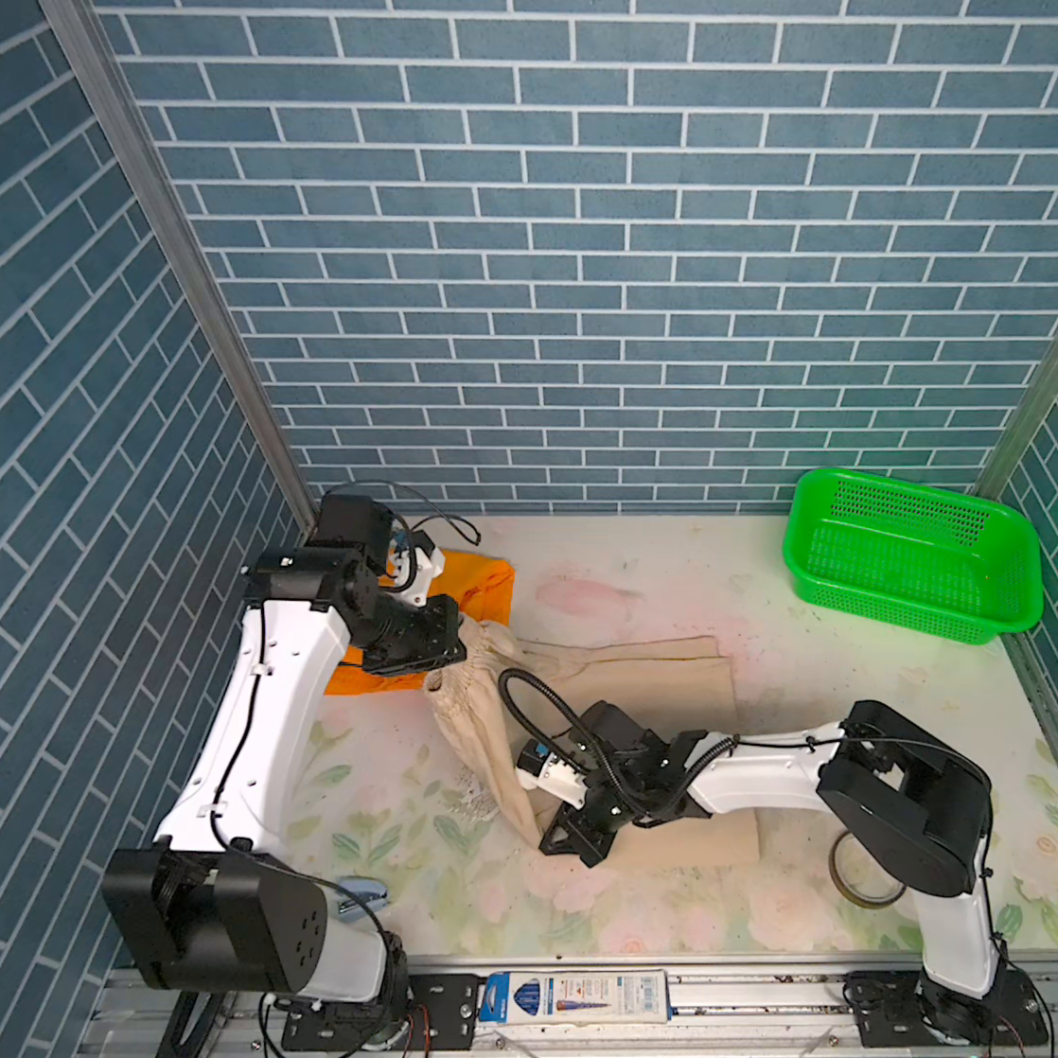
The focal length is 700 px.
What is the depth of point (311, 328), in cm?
100.8
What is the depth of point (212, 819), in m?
0.421
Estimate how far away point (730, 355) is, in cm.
103.8
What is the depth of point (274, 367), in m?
1.061
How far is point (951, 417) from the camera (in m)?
1.132
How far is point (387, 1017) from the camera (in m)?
0.686
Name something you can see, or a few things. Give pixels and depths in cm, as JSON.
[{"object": "green plastic basket", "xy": [934, 562], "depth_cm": 118.0}, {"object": "white blue paper box", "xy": [506, 996], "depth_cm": 75.3}]
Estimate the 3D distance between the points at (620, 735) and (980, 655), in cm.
65.3
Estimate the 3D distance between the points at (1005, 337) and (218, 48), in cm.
106.2
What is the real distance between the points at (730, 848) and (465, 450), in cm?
75.2
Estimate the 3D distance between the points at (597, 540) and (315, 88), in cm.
72.6
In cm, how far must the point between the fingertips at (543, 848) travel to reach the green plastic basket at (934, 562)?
79.2
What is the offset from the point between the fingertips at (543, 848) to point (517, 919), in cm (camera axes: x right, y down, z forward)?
-2.7, 6.9, -3.8
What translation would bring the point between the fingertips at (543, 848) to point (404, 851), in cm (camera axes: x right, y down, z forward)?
-17.5, 0.9, 1.4
